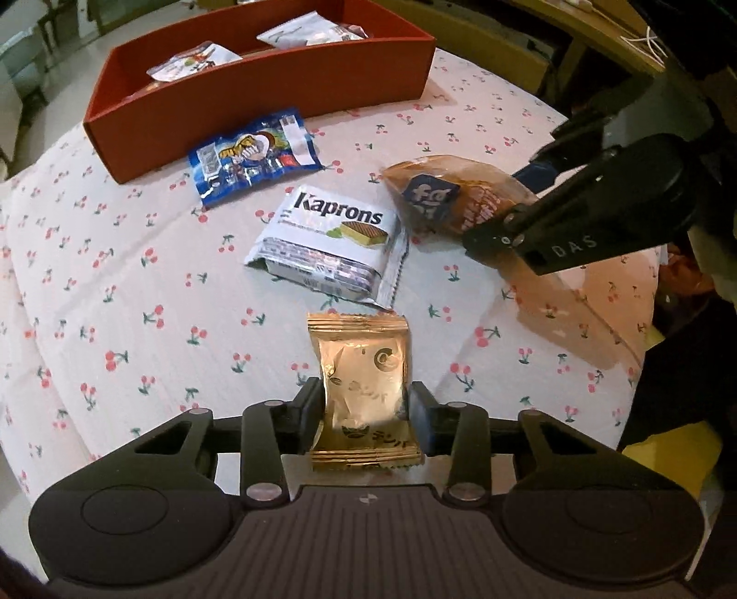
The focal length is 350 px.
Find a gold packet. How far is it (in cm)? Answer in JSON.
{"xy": [361, 368], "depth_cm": 15.7}
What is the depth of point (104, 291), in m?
0.17
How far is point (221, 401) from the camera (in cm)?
15.9
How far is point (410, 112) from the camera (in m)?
0.27
